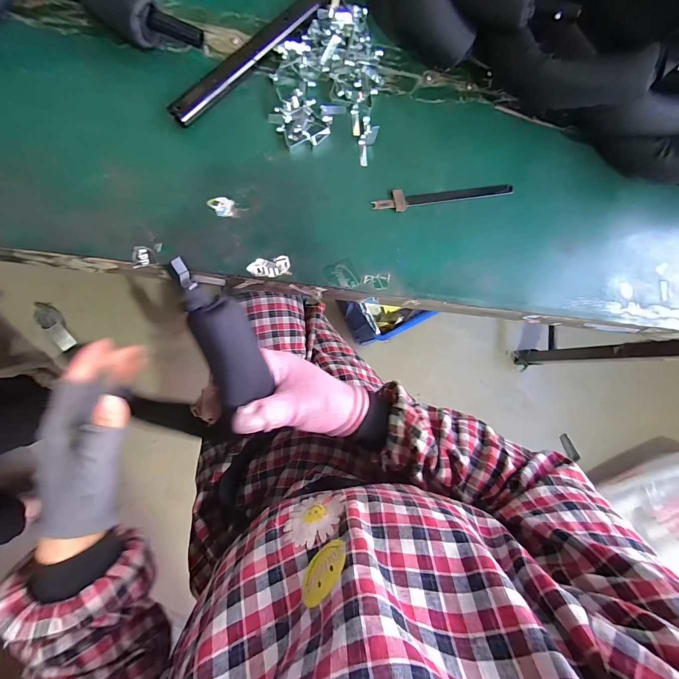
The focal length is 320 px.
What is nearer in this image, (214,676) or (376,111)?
(214,676)

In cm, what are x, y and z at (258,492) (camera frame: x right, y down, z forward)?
(-9.6, 18.1, 37.8)

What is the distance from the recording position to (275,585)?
8.26 inches

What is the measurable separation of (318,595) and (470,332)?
108.3 cm

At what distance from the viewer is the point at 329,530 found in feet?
0.756

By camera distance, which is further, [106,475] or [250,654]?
[106,475]

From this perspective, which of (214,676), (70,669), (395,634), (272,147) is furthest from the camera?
(272,147)

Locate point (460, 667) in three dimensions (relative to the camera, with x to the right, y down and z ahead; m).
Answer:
(0.059, 0.161, 0.155)

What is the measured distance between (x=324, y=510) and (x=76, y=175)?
1.301ft

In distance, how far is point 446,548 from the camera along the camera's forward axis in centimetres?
20.8

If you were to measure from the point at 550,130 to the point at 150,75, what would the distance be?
47.1cm

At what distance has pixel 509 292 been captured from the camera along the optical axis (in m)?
0.380

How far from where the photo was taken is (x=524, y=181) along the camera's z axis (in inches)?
15.20

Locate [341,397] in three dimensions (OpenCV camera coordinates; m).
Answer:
(0.002, 0.054, 0.299)

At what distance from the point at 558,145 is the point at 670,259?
0.672ft

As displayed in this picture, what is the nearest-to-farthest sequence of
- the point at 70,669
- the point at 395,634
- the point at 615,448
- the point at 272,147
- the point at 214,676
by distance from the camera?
the point at 395,634 < the point at 214,676 < the point at 70,669 < the point at 272,147 < the point at 615,448

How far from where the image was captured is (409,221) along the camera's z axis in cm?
36.2

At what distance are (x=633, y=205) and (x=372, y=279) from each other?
355 mm

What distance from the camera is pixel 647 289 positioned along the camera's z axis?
15.74 inches

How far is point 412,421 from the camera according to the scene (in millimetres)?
295

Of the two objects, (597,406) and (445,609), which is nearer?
(445,609)

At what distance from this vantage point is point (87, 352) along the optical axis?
11.21 inches

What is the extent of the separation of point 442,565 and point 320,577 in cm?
7.7
